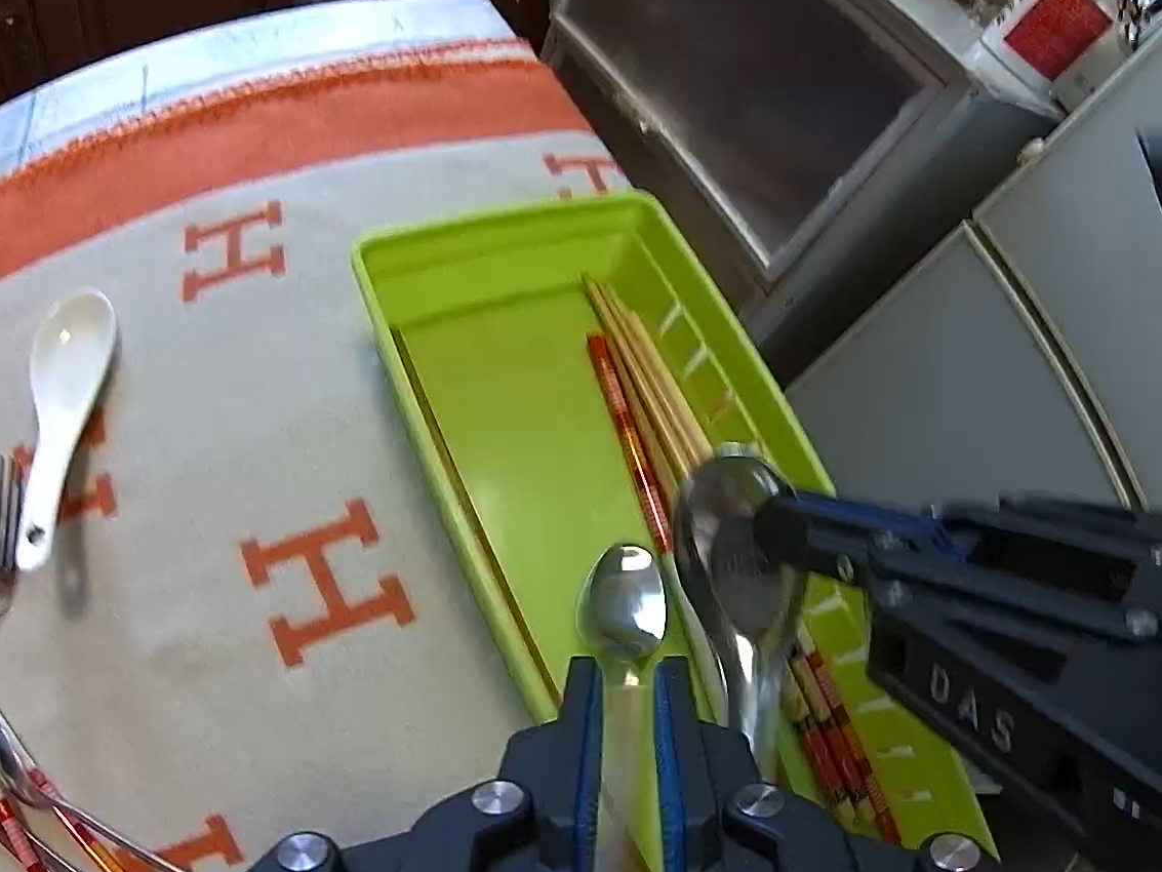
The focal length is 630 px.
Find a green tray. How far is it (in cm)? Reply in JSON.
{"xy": [482, 316], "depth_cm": 23.4}
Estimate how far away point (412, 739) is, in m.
0.179
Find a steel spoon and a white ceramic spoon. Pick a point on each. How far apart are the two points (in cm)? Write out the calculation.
Steel spoon: pixel (745, 599), depth ≈ 17.1 cm
White ceramic spoon: pixel (89, 349), depth ≈ 17.8 cm
Offset in the image plane ≈ 26.0 cm
Depth offset = 17.8 - 17.1 = 0.7 cm
Distance = sqrt(offset in the image plane^2 + depth offset^2) = sqrt(26.0^2 + 0.7^2) = 26.0 cm
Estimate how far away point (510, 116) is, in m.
0.285
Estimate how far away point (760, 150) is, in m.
0.568
